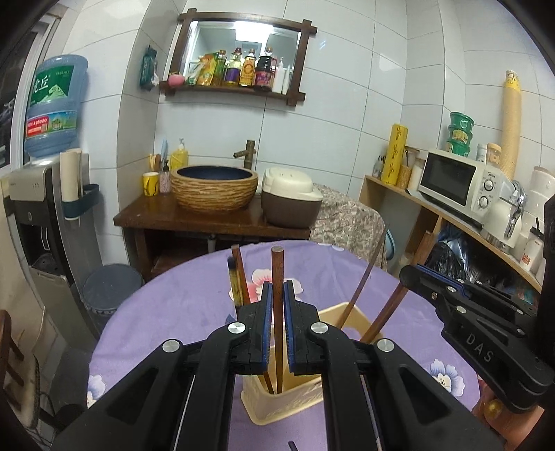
what depth is the point at 293,85 at Answer: The z-distance from the camera to the point at 293,85 is 92.7 cm.
Work out how far the point at 433,118 is from the camera's viewpoint. Answer: The distance from the camera to the point at 433,118 is 83.4 cm.
Need depth of the point at 247,168 from the camera. Answer: The range from the camera to the point at 247,168 is 104.3 cm.
Measured from the camera, is the point at 320,178 farther than the point at 187,245? Write 1 for yes and 0 for no. Answer: 1
